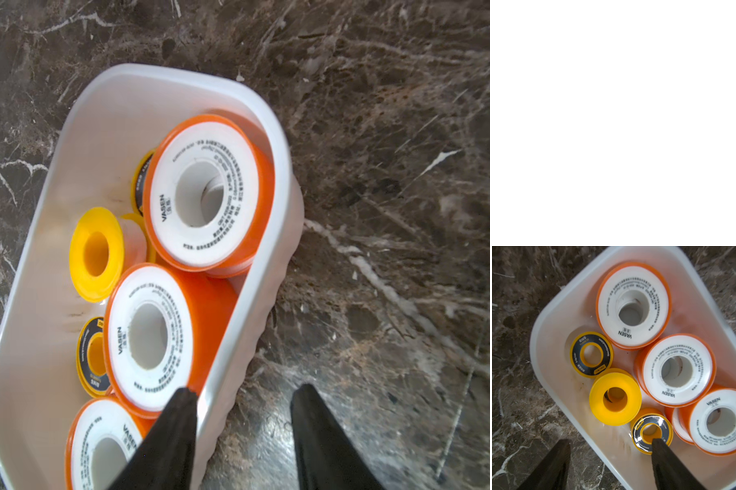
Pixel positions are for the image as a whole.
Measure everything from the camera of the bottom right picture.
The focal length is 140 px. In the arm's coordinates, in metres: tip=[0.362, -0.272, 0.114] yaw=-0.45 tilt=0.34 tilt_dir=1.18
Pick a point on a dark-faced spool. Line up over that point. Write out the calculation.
Dark-faced spool: at (651, 432)
Where the gripper would land: (611, 407)
Error right in the image: about 0.056 m
Error up in the image: about -0.045 m
Image right, in the arm's axes = (cos(yaw), sin(yaw)) = (cos(-0.45), sin(-0.45)) = (0.900, -0.435)
Image up, in the arm's axes = (-sin(yaw), cos(yaw)) = (0.435, 0.900)
Move = error right * image right + error up * image up = 0.056 * (0.900, -0.435) + (-0.045) * (0.435, 0.900) = (0.031, -0.065) m
Goal = tip + move = (0.362, -0.272) + (0.031, -0.065) = (0.393, -0.337) m
Distance to move = sqrt(0.031^2 + (-0.065)^2) = 0.072 m
Lined up before the move (within 0.02 m)? 0.072 >= 0.02, so no
